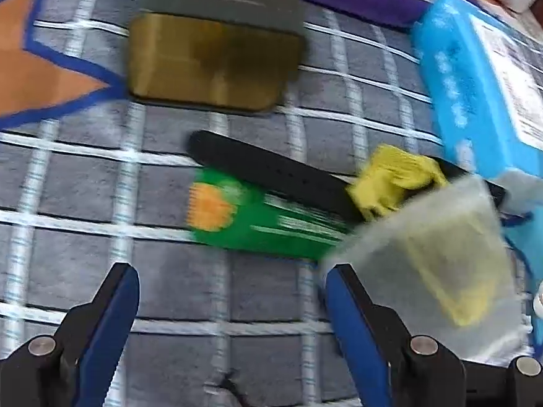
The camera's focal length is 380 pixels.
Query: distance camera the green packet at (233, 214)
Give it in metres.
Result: about 0.161 m
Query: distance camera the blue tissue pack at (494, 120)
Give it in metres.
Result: about 0.187 m
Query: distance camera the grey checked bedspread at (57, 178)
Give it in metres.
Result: about 0.159 m
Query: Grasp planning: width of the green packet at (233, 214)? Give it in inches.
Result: about 1.1 in
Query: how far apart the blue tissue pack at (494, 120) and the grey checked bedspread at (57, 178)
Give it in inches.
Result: about 9.4 in
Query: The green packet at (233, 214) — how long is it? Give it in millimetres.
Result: about 68 mm
